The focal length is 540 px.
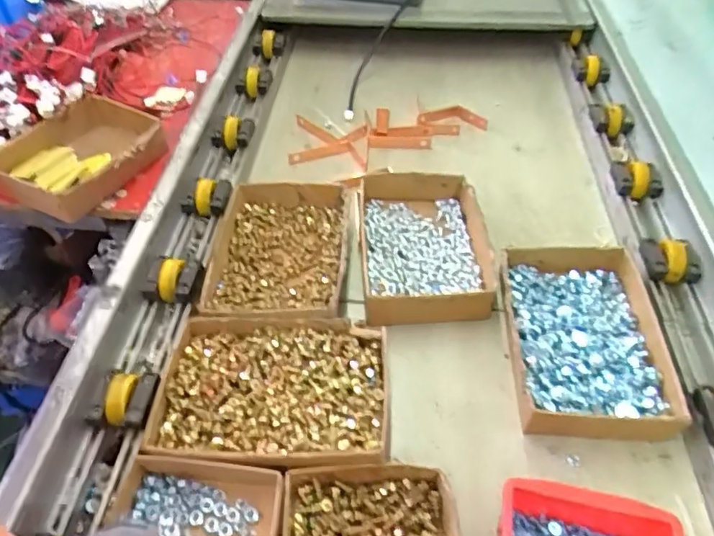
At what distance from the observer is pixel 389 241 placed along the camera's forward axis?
0.69m

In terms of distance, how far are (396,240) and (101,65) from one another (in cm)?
53.2

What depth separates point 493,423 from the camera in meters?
0.54

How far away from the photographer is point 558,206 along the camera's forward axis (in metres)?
0.76

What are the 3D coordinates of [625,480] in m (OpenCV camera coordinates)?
(0.246, 0.194, 0.499)

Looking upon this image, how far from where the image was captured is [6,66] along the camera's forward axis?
77.6 centimetres

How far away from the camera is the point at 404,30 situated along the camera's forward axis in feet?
3.32

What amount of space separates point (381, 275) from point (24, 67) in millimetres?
595

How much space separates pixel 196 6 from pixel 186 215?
1.732 feet

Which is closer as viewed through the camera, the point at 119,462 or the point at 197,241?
the point at 119,462

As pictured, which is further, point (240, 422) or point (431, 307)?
point (431, 307)

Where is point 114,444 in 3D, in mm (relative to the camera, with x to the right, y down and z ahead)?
(-228, 165, 512)

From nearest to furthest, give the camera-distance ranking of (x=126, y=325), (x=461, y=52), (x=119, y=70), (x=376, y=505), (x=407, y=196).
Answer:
(x=376, y=505)
(x=126, y=325)
(x=407, y=196)
(x=119, y=70)
(x=461, y=52)

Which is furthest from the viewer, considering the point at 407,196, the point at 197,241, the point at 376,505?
the point at 407,196

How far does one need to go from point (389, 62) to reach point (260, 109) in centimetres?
27.9

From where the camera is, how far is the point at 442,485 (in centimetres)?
46.0

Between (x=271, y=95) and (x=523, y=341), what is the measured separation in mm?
603

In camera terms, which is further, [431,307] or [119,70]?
[119,70]

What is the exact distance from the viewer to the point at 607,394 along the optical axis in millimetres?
522

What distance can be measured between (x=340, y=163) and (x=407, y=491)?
19.90 inches

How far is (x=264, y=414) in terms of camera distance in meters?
0.51

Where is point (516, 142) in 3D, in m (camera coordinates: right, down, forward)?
(0.245, -0.193, 0.836)

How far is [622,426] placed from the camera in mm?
498
